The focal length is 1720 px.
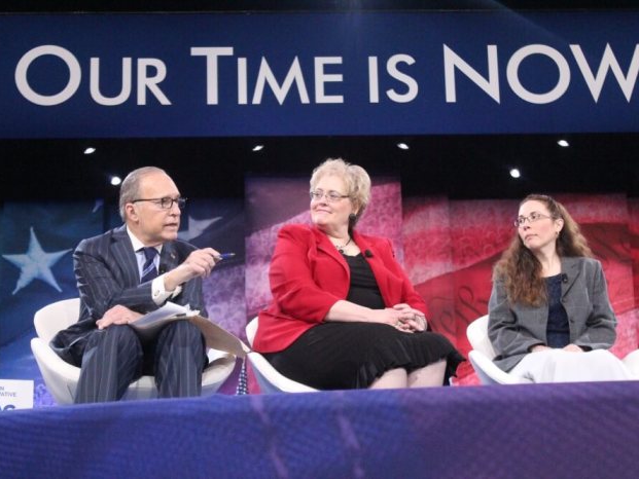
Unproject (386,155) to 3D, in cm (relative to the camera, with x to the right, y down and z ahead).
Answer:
(39, -49, 1006)

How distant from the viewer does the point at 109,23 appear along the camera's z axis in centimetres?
966

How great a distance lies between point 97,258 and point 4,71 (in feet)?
12.2

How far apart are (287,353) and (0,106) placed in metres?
4.03

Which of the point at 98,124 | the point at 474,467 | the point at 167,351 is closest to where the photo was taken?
the point at 474,467

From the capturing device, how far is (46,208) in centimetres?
1061

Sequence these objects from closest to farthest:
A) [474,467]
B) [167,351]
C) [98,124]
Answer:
[474,467] < [167,351] < [98,124]

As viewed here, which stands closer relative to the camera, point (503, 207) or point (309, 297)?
point (309, 297)

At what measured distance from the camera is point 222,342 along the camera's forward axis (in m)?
5.85

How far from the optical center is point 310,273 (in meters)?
6.28

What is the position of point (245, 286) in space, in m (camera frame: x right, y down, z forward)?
(-0.45, 0.28, 10.42)

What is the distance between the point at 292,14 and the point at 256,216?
1.32 meters

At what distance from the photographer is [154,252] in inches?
247

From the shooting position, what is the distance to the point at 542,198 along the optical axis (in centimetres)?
704

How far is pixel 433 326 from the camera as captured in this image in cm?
1040

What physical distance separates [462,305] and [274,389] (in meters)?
4.88

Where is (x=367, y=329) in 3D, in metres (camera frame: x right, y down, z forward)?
(0.16, 0.30, 5.78)

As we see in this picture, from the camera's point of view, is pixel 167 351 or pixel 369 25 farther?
pixel 369 25

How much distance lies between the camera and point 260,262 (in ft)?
33.9

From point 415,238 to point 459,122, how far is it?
1.17 m

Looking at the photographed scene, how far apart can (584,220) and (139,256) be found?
16.6 feet

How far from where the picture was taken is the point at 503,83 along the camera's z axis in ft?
32.0
